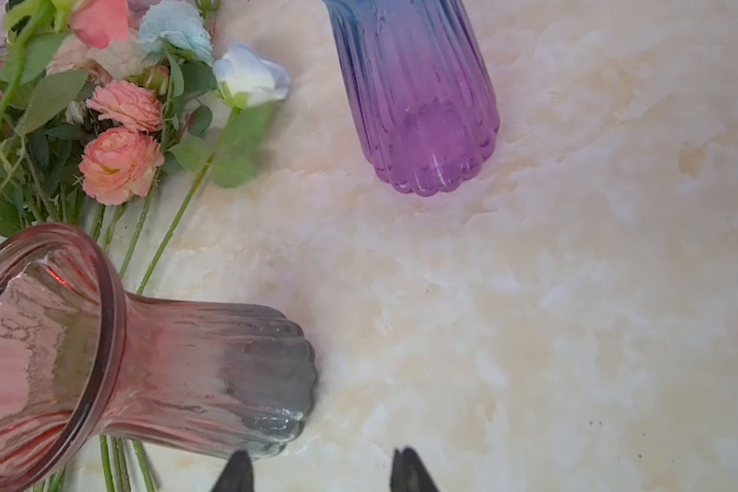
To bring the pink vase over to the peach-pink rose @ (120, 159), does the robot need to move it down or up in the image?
up
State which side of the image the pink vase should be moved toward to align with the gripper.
right
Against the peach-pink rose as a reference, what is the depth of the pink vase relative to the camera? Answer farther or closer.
closer
